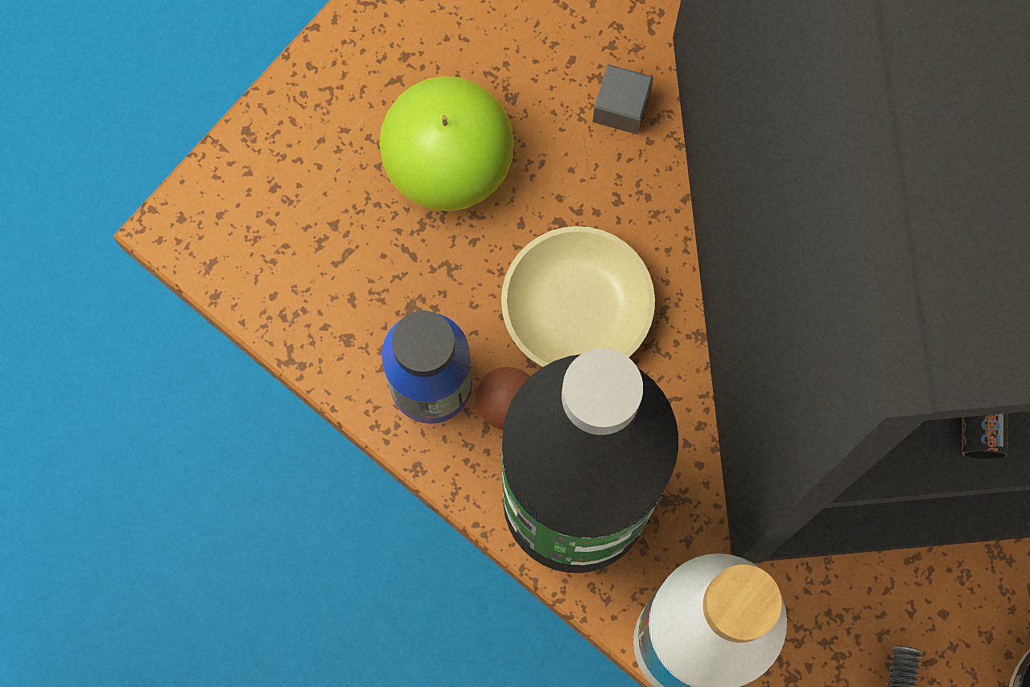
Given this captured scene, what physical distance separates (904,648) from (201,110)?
3.606 ft

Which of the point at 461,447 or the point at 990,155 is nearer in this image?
the point at 990,155

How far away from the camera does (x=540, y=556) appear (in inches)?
38.99

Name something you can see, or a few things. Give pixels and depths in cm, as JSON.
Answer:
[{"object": "block", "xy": [622, 99], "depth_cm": 104.9}]

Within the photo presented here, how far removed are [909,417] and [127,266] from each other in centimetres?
134.4

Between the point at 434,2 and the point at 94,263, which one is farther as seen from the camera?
the point at 94,263

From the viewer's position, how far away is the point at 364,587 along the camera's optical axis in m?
1.795

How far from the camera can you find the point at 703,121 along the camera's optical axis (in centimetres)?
98.3

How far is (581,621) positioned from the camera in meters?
1.014

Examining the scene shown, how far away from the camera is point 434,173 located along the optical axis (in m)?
1.007

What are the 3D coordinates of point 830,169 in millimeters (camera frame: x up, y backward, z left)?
(59, -661, -106)

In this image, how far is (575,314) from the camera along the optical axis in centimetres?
104.5

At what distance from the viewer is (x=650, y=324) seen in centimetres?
103.0

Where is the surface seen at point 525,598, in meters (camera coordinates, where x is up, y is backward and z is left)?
(-0.232, -1.793, -0.010)

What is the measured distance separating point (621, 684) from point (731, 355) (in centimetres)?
87.7

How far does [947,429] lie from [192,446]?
111.7cm

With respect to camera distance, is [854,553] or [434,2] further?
[434,2]

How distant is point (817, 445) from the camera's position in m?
0.733
